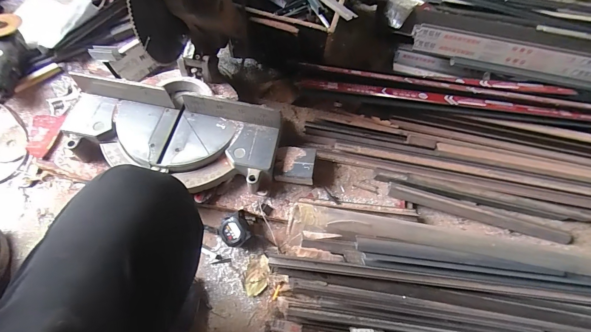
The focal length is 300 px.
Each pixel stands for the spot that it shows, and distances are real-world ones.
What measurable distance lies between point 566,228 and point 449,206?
0.312m

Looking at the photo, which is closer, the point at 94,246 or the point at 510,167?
the point at 94,246

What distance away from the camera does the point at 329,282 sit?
0.639m

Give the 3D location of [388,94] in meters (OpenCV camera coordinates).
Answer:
(0.239, -0.185, 0.769)

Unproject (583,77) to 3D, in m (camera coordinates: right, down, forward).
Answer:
(0.784, -0.243, 0.819)

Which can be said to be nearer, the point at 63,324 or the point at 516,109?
the point at 63,324

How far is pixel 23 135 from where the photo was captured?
763mm

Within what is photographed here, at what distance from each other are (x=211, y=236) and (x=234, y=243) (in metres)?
0.070

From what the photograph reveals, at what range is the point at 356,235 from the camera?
0.668 meters

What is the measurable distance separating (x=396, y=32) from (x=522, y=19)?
0.488 m

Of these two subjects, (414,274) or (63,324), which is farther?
(414,274)

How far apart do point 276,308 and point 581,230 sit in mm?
785

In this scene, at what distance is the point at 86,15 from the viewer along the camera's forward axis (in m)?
0.863

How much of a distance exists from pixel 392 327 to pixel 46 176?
0.847m

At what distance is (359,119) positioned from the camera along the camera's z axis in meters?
0.818

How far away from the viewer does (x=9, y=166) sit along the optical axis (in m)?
0.727

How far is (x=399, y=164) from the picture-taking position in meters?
0.755

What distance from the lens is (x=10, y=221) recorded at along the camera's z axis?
0.671 m

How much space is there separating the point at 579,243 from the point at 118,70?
1218 millimetres

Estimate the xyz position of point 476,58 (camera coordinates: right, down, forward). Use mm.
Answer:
(503, -298, 835)

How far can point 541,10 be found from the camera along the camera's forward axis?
1095 millimetres

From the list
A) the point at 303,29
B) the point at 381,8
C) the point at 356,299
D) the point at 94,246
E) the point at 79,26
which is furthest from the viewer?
the point at 381,8

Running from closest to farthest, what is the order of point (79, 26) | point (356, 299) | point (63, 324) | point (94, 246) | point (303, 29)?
point (63, 324)
point (94, 246)
point (356, 299)
point (303, 29)
point (79, 26)
